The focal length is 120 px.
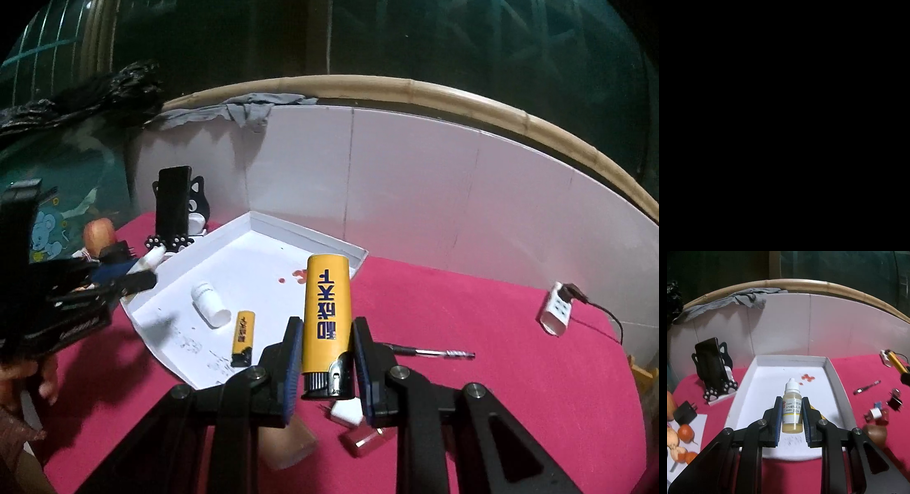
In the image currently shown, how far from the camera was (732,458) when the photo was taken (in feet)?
0.162

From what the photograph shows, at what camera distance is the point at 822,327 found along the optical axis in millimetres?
373

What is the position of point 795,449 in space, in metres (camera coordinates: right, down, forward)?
(0.013, 0.146, 0.182)

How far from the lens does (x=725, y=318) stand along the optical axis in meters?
0.291

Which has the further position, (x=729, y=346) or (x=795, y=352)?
(x=795, y=352)

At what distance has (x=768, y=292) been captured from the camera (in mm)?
285

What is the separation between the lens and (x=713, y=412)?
0.241 m

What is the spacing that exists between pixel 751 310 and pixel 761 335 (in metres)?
0.087

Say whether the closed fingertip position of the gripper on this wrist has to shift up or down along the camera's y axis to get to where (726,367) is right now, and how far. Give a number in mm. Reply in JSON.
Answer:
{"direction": "up", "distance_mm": 51}

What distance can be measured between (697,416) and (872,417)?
0.446 metres

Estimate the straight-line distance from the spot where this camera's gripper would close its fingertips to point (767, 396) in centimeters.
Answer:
17.8

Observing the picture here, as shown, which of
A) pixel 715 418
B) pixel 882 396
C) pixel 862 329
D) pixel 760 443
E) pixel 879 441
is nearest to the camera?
pixel 760 443

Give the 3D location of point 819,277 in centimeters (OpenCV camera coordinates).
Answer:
(15.1, -47.8, 41.7)

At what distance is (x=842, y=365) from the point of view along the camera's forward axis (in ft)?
1.359

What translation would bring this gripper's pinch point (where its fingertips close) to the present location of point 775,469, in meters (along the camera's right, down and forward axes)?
(-0.027, 0.137, 0.019)

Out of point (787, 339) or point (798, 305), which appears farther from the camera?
point (787, 339)

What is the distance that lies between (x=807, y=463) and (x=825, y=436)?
15.7 cm

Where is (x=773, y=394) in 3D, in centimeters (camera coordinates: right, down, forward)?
(-4.0, 5.9, 29.9)

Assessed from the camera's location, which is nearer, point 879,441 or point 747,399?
point 879,441

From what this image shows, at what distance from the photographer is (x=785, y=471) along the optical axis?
148 mm

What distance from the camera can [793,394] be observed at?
0.115m

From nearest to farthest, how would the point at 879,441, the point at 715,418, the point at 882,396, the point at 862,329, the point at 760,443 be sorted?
the point at 760,443 < the point at 879,441 < the point at 715,418 < the point at 882,396 < the point at 862,329

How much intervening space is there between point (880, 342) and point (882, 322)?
11.7cm

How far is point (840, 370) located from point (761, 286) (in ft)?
1.285

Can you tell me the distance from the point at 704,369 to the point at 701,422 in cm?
14.3

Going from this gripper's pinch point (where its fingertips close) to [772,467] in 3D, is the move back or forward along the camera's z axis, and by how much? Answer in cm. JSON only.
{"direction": "forward", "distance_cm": 2.2}

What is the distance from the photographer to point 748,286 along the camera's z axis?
270 millimetres
